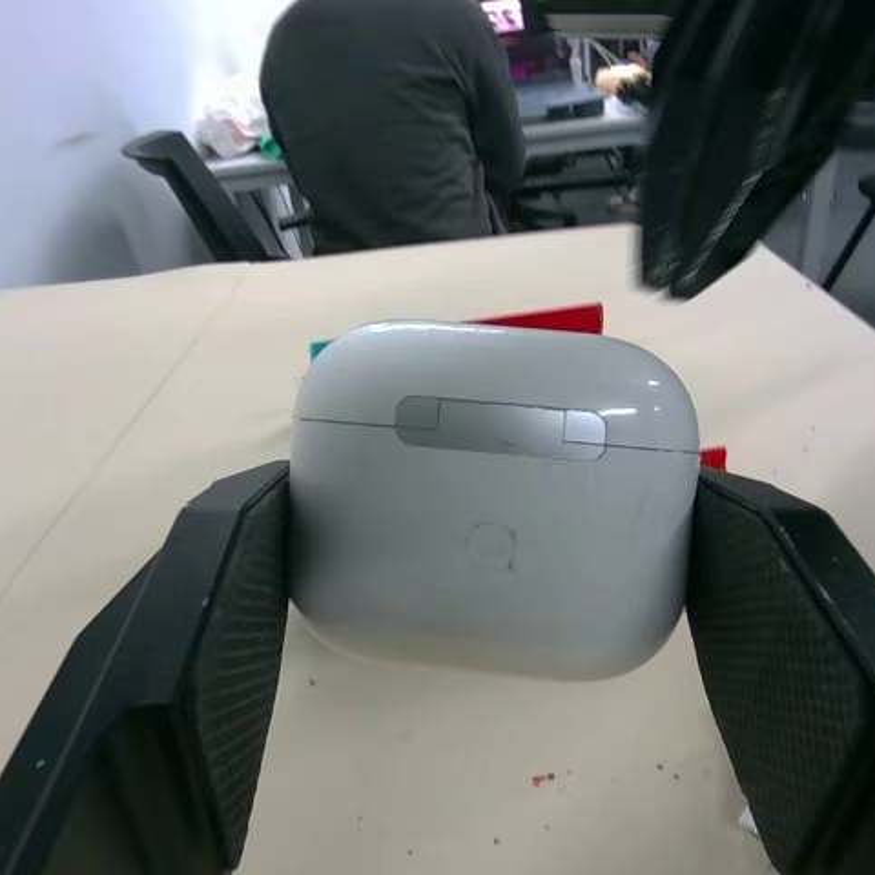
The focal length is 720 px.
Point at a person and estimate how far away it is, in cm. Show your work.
Pixel: (391, 121)
Edges: (272, 132), (516, 104)
Span in pixels = √((516 - 272)² + (132 - 104)²) = 246 px
Physical span ≈ 35.3 cm
Distance = focal length × physical span / span in pixels = 720 × 35.3 / 246 = 103.3 cm
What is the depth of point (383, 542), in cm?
8.8
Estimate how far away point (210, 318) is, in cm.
55.8
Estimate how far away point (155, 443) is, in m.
0.382
